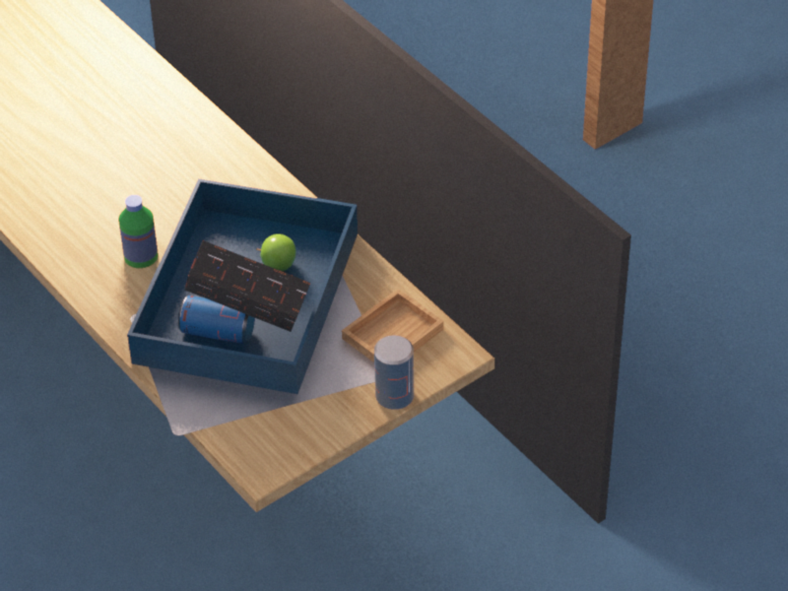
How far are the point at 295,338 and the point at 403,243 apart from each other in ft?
2.438

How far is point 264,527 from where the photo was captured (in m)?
4.406

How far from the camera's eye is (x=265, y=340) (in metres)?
3.831

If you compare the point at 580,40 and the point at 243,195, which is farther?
the point at 580,40

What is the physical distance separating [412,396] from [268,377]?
24.7 cm

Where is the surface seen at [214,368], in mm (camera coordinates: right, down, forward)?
(-307, 126, 3754)

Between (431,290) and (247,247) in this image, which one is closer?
(247,247)

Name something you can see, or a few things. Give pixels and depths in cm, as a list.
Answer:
- bottle [138, 233]: 389.9 cm
- box [246, 286]: 372.1 cm

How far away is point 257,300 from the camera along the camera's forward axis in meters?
3.716

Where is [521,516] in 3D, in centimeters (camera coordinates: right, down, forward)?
(25.7, 44.5, 441.7)

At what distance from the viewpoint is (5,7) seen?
4485 millimetres

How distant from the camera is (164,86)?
430.8 cm

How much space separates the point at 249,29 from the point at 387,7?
95.9 centimetres

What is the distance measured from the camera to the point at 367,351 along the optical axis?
3790 mm

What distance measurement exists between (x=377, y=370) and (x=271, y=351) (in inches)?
9.40

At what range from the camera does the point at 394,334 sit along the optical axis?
12.586ft

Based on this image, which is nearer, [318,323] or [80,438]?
[318,323]

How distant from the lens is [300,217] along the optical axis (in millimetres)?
4010
